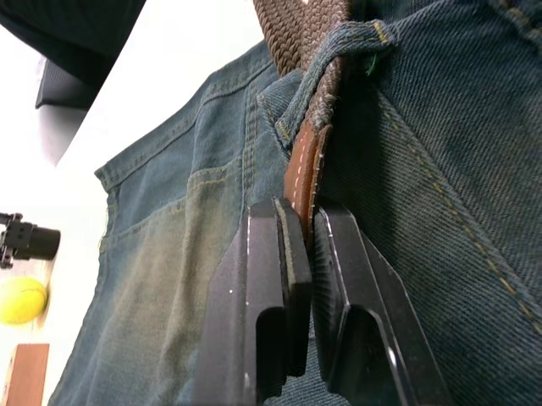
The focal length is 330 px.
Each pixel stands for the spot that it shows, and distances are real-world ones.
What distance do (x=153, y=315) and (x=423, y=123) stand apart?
0.617ft

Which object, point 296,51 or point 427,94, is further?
point 296,51

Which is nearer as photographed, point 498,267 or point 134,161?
point 498,267

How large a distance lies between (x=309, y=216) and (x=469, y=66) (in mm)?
63

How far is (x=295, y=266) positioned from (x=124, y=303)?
0.708 ft

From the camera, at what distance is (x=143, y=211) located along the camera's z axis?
0.267 metres

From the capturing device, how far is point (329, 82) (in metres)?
0.089

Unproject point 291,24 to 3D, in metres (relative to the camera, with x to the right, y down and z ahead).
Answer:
(0.009, -0.074, 0.138)

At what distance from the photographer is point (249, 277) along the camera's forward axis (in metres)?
0.062

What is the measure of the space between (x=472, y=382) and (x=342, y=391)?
0.105ft

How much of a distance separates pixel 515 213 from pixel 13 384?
436mm

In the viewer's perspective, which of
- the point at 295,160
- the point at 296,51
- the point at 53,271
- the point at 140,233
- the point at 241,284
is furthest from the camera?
the point at 53,271

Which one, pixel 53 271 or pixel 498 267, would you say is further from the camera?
pixel 53 271

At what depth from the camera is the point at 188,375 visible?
16.7 centimetres

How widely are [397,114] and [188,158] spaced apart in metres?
0.165

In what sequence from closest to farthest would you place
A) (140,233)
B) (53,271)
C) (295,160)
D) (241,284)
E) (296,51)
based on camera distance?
(241,284) → (295,160) → (296,51) → (140,233) → (53,271)

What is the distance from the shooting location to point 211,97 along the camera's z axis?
21.6 centimetres

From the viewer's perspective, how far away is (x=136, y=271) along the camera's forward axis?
24.4 centimetres

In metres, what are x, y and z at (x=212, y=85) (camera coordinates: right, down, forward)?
(-0.038, -0.076, 0.220)

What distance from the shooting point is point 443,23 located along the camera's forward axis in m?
0.092

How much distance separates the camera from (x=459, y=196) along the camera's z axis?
8.5 cm

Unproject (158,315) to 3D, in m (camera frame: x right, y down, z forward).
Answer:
(-0.069, 0.070, 0.204)

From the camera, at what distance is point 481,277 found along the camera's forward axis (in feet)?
0.258
